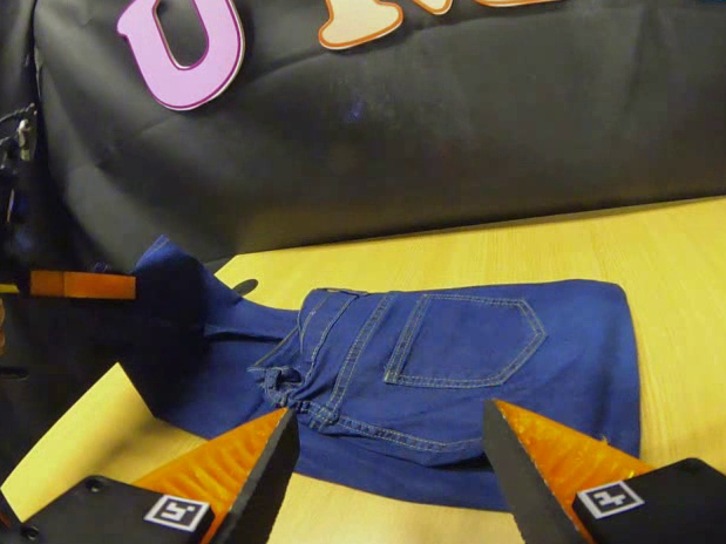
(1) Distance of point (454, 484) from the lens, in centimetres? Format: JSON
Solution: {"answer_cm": 21.7}
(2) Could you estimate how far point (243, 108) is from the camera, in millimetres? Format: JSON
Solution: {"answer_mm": 542}
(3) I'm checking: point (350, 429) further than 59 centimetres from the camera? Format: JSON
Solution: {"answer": false}
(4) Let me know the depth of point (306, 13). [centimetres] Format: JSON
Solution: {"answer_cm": 41.4}
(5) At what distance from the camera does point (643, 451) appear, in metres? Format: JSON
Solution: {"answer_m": 0.173}
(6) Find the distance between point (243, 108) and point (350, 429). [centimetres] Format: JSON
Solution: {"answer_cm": 55.0}
